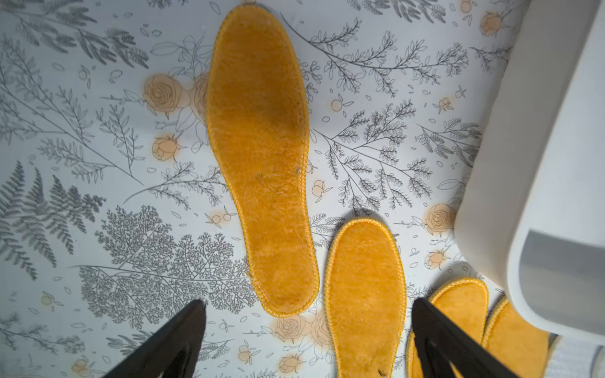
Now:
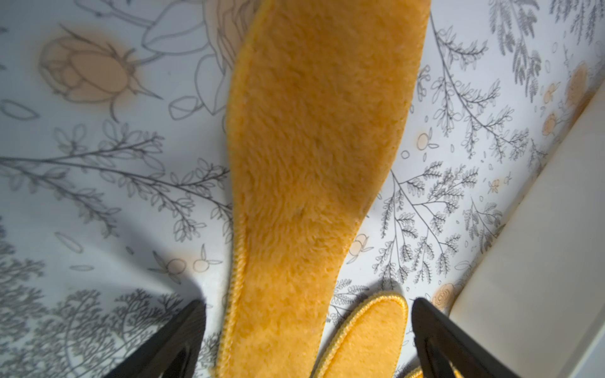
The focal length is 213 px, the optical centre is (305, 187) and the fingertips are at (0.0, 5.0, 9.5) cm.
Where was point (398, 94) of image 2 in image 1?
[291, 90]
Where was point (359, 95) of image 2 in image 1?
[266, 103]
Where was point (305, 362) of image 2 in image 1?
[306, 271]
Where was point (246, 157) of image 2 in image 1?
[221, 157]
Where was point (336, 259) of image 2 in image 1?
[294, 197]
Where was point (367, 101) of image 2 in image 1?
[273, 104]
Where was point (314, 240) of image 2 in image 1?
[274, 188]
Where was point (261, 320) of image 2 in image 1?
[262, 240]
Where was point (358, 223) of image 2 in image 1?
[300, 171]
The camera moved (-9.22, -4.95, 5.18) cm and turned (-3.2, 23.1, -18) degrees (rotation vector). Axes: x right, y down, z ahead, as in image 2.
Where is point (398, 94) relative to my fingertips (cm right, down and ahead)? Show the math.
Same point in image 1: (291, 90)
Lens distortion: small
With the camera's turn undone = (291, 90) rotated by (3.2, -23.1, 18) degrees = (236, 52)
Disparity in x = 236 - 398 = -162 px
Pixels from centre = 236 - 305 = -69 px
Depth = (focal length × move right - pixels from centre × move ahead) / disparity = (213 × (-9.22) - (-69) × 5.18) / (-162) = (-1963.86 - (-357.42)) / (-162) = -1606.44 / (-162) = 9.9 cm
Right of the camera ≈ 4.3 cm
Down from the camera ≈ -4.0 cm
From the fingertips = (right, down, depth) - fingertips = (4.3, -4.0, 9.9) - (0.0, 5.0, 9.5) = (4.3, -9.0, 0.4) cm
Between the fingers? no
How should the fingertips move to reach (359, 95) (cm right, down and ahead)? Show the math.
Same point in image 1: (266, 103)
Lens distortion: small
With the camera's turn undone = (266, 103) rotated by (3.2, -23.1, 18) degrees = (201, 51)
Disparity in x = 201 - 359 = -158 px
Pixels from centre = 201 - 305 = -104 px
Depth = (focal length × move right - pixels from centre × move ahead) / disparity = (213 × (-9.22) - (-104) × 5.18) / (-158) = (-1963.86 - (-538.72)) / (-158) = -1425.14 / (-158) = 9.0 cm
Right of the camera ≈ 2.3 cm
Down from the camera ≈ -3.6 cm
From the fingertips = (right, down, depth) - fingertips = (2.3, -3.6, 9.0) - (0.0, 5.0, 9.5) = (2.3, -8.6, -0.5) cm
Between the fingers? no
